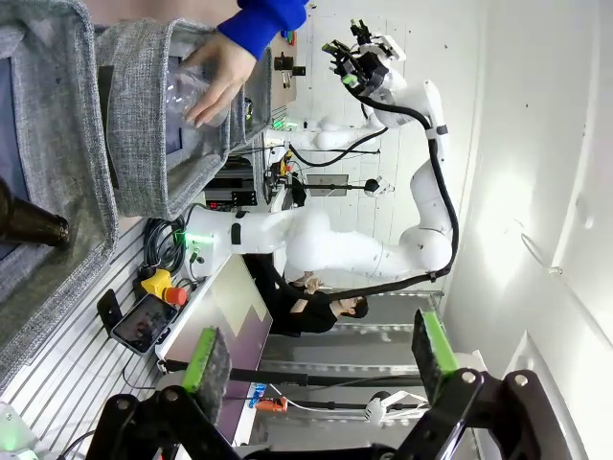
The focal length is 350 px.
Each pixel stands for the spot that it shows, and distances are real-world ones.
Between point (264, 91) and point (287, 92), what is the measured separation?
64.99 inches

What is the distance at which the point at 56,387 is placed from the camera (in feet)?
1.323

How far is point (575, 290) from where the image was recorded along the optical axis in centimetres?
173.6

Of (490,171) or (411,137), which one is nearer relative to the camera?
(490,171)

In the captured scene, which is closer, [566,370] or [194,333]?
[194,333]

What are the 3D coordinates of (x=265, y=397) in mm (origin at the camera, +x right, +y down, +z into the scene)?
(-168, 652, 1287)

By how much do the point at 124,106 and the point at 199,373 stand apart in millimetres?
280

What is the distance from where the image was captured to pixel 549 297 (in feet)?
6.650

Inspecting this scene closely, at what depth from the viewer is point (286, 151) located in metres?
2.232

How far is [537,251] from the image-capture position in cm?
221.4

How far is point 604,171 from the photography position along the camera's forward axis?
1467 millimetres

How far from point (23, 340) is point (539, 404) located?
10.72 inches

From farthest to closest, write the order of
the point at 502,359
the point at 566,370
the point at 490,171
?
the point at 490,171, the point at 502,359, the point at 566,370

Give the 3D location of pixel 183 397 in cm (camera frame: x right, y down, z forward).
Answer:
(-3.8, 4.9, 9.3)

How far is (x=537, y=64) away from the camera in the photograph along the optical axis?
6.738 feet

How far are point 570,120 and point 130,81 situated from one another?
8.239ft

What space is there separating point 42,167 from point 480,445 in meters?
3.334

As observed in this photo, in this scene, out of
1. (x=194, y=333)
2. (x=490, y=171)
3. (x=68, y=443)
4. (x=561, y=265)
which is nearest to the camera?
(x=68, y=443)

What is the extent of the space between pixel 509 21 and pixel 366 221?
2692 mm

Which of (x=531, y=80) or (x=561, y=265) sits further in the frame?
(x=531, y=80)

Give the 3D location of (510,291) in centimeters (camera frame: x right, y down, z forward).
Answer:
(174.8, 48.8, 262.0)

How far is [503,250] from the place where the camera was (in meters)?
2.796

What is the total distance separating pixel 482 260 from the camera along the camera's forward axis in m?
3.236
